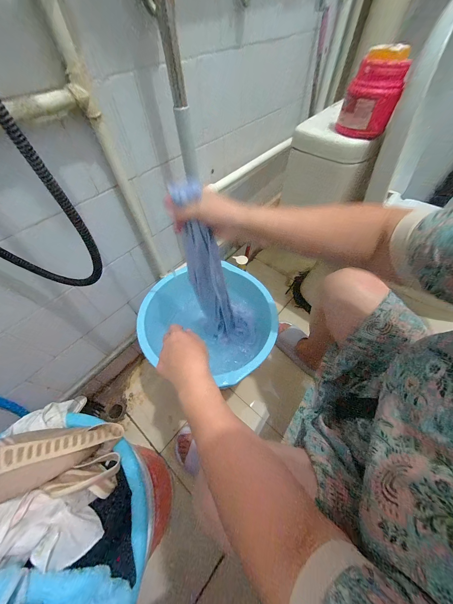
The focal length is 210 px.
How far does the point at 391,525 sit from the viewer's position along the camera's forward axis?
0.644 ft

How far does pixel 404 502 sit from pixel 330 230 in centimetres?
31.7

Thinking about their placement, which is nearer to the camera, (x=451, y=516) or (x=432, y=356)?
(x=451, y=516)

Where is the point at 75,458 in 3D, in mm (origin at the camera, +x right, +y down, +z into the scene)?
(-211, 219, 298)

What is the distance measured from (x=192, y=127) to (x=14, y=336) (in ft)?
2.096

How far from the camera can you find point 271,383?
2.685 ft

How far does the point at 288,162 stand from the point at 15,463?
2.506 feet

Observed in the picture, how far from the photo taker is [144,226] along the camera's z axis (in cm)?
52.6

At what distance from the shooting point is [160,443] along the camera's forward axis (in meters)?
0.709

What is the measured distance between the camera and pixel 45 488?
10.76 inches

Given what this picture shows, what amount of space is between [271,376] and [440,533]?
0.668m

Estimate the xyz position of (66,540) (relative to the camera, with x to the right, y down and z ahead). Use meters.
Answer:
(-0.186, 0.275, 0.245)

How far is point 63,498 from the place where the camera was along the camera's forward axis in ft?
0.881

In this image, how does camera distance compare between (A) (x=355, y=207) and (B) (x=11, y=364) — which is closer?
(A) (x=355, y=207)

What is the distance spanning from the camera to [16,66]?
27.7 cm

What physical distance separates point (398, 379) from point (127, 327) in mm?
677

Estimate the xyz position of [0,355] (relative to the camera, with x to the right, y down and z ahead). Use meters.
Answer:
(-0.482, 0.114, 0.452)

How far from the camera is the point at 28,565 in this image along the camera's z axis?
22.2cm

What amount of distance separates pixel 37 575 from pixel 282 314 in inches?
35.48

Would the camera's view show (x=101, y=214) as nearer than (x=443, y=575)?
No

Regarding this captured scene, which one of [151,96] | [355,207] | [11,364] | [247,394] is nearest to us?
[355,207]

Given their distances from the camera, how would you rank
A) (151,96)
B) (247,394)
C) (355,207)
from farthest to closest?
(247,394) → (151,96) → (355,207)

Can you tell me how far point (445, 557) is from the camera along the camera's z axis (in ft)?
0.521
